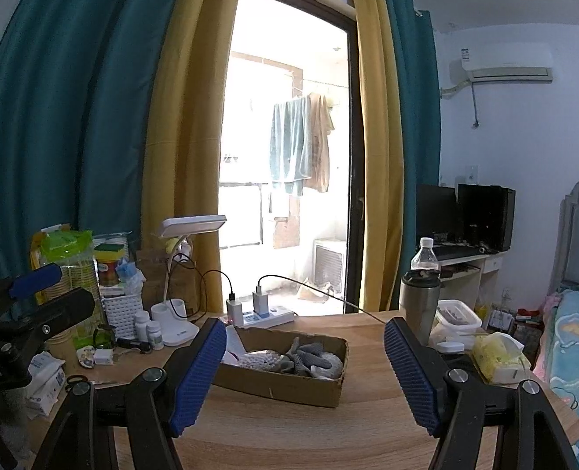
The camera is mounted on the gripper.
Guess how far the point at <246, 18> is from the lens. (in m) Somewhere near 1.295 m.
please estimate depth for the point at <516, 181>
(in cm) Close to 151.7 cm.
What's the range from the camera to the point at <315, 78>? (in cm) It's about 190.1 cm away.
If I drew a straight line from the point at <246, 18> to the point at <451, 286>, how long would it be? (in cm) Approximately 208.2 cm.
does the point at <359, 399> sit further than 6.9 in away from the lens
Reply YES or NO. YES
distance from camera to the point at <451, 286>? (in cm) Roughly 138.6 cm.
